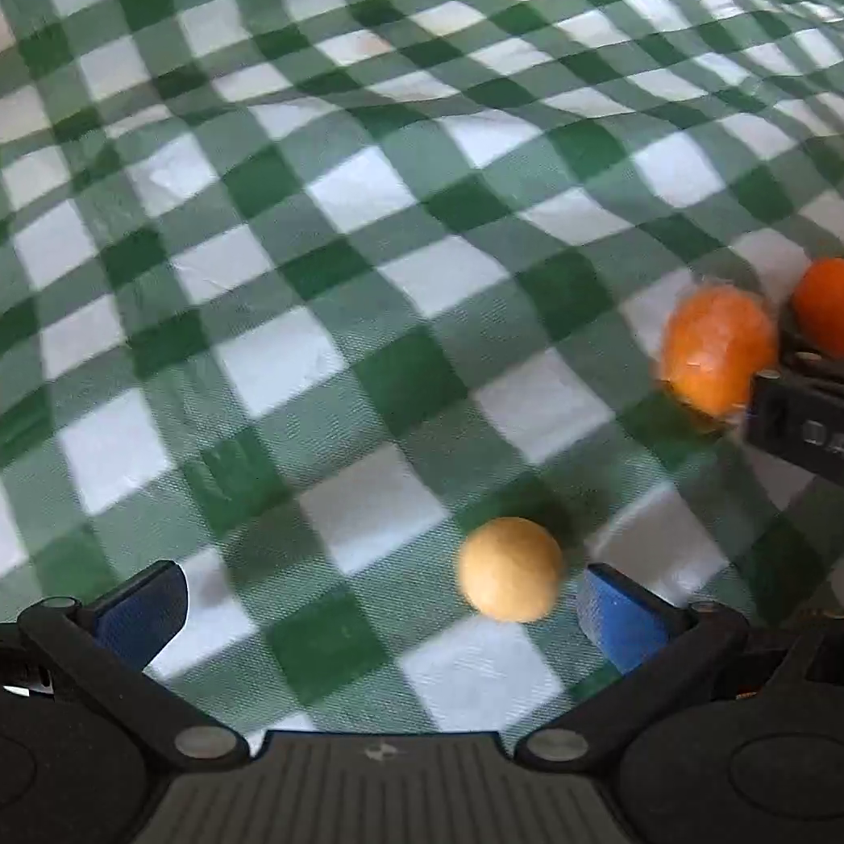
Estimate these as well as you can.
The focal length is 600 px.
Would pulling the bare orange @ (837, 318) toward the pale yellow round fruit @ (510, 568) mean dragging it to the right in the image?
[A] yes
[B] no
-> [B] no
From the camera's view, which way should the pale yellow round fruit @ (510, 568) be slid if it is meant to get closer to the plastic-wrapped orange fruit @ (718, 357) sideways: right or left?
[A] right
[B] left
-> [A] right
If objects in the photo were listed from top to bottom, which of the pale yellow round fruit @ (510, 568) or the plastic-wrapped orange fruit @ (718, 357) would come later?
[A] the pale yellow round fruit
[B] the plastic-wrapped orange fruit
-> [A] the pale yellow round fruit
